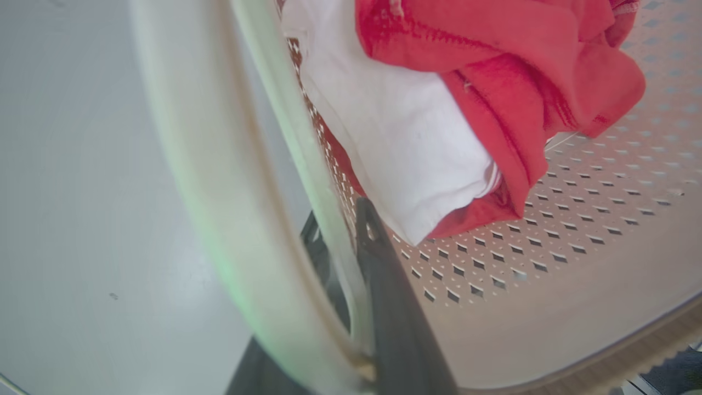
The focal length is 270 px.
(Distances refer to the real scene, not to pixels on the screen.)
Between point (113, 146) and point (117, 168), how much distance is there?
30mm

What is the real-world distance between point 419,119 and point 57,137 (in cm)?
46.1

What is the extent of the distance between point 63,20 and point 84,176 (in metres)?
0.194

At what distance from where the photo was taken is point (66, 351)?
1.375ft

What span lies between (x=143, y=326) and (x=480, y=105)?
1.920 ft

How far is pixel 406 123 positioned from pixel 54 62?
0.439 m

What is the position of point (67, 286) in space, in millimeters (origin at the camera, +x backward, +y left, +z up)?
(-386, 432, -149)

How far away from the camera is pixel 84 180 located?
0.352 metres

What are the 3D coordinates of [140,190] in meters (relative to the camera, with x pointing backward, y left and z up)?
(-0.367, 0.292, -0.003)

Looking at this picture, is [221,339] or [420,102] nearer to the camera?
[420,102]

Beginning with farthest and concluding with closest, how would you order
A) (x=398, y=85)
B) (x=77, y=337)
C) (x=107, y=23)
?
(x=77, y=337)
(x=107, y=23)
(x=398, y=85)

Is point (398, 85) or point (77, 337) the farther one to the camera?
point (77, 337)

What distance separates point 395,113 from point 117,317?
1.820ft

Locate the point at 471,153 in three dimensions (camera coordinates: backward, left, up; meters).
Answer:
(-0.142, -0.064, 0.019)

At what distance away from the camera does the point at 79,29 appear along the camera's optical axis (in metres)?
0.297

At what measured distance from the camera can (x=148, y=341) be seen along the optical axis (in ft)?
1.480

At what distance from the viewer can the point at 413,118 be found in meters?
0.140

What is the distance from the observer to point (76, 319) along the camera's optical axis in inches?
16.00

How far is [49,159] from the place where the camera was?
1.108 feet

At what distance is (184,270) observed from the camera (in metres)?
0.421

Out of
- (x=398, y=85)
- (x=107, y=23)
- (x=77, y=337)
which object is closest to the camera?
(x=398, y=85)

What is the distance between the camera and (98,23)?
299 millimetres

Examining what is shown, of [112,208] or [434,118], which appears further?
[112,208]
